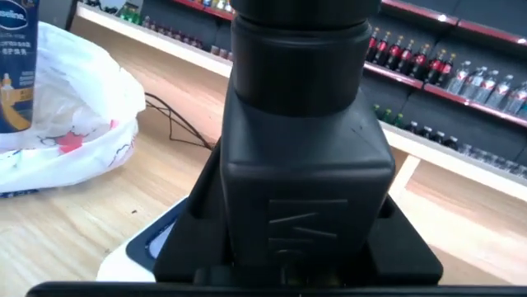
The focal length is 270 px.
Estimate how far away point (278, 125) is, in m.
0.063
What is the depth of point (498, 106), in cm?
162.2
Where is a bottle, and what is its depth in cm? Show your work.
Location: (502, 89)
Edge pixels: (490, 107), (510, 75)
Size in the image = sqrt((510 - 490)**2 + (107 - 75)**2) = 38 px
True size ~ 22.2 cm
Distance from the camera = focal length * true size / size in the image = 270 * 22.2 / 38 = 157.7 cm
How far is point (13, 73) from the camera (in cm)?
32.0
